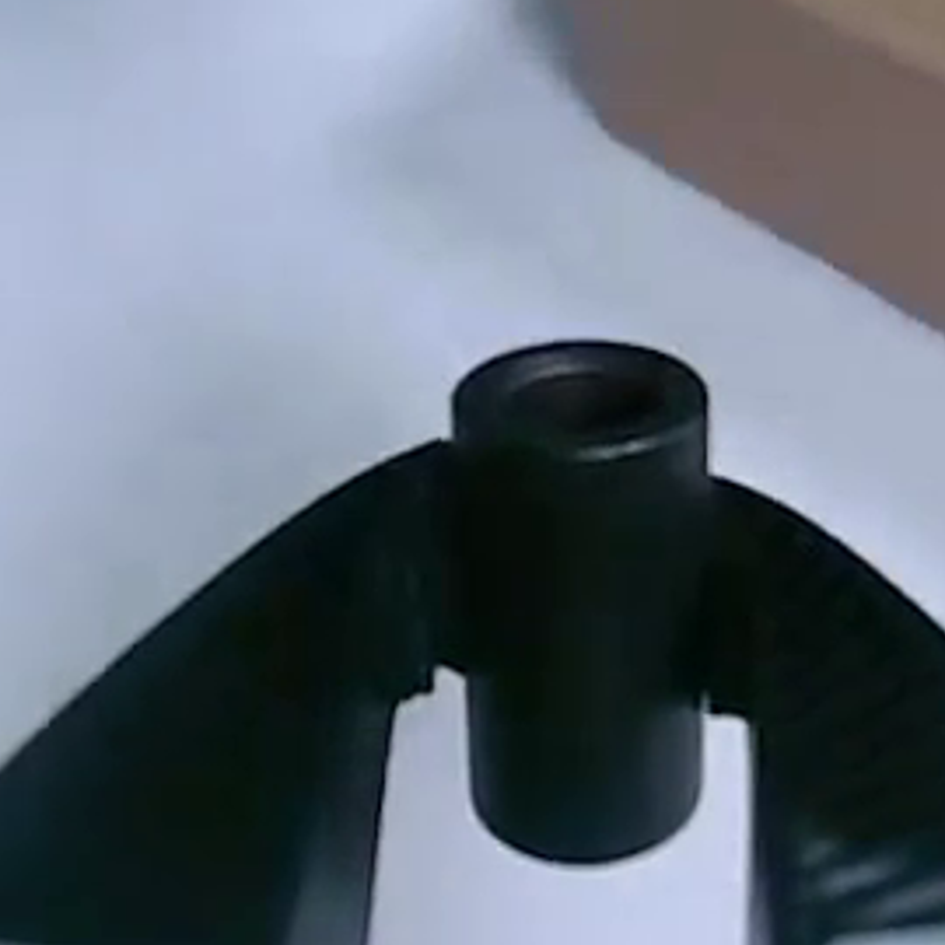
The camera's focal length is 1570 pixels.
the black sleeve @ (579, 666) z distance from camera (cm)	12.8
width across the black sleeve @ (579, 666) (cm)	2.0
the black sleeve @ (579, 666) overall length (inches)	1.8
